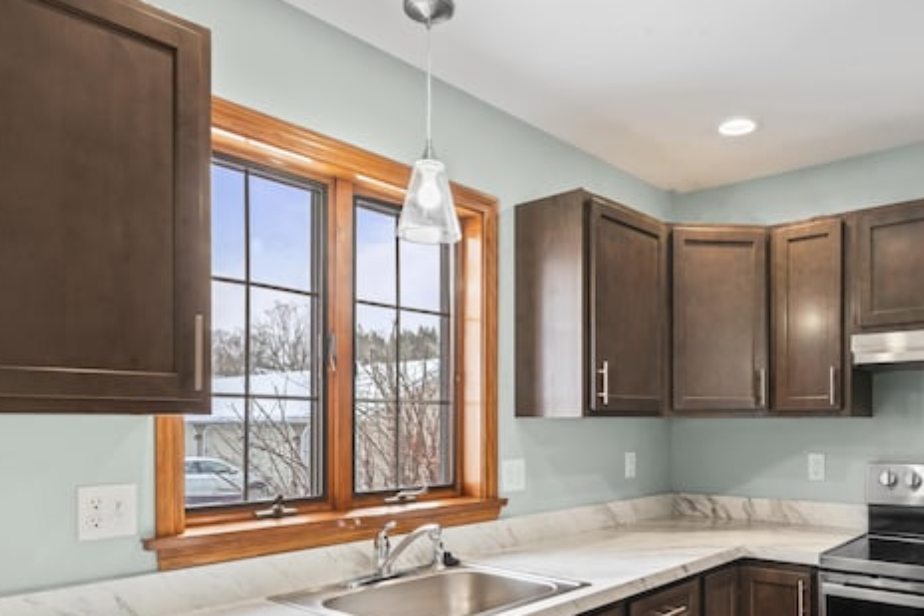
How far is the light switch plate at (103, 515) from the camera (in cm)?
163.8
